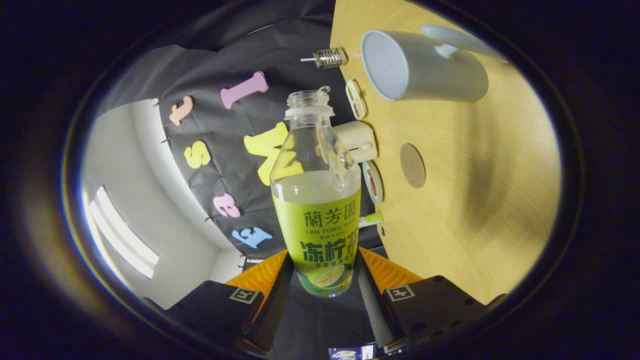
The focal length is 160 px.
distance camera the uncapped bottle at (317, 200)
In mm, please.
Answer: 84
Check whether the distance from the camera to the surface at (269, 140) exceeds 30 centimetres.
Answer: yes
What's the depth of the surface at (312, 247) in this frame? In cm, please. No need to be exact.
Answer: 9
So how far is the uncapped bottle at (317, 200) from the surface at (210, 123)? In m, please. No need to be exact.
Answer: 1.07
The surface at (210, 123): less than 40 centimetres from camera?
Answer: no
